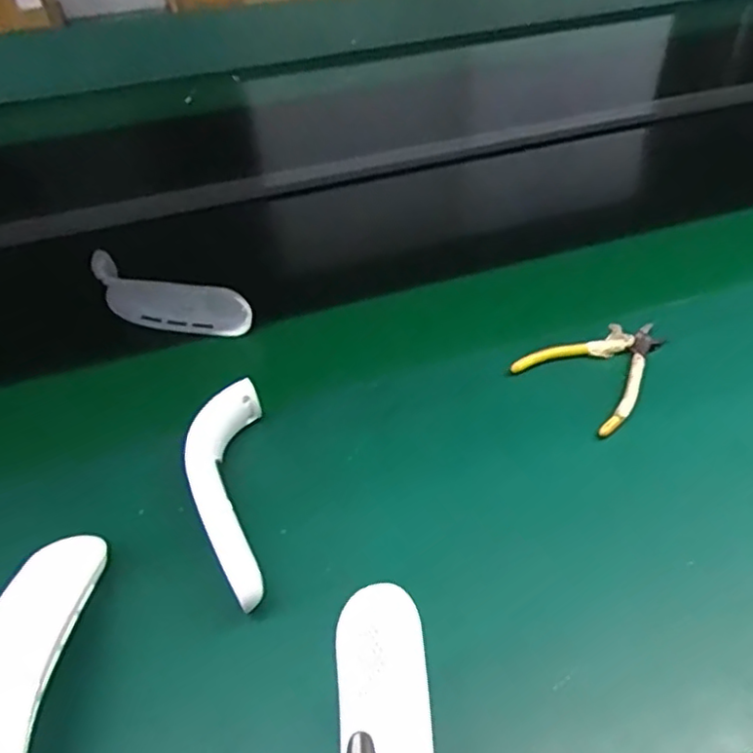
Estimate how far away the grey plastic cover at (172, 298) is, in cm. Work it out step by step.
Endpoints: (92, 273), (252, 321)
Actual span ~ 17.4 cm
Apparent span = sqrt((252 - 92)**2 + (321 - 273)**2) = 167 px
Focal length ~ 650 px
Distance = focal length * actual span / apparent span = 650 * 17.4 / 167 = 67.7 cm
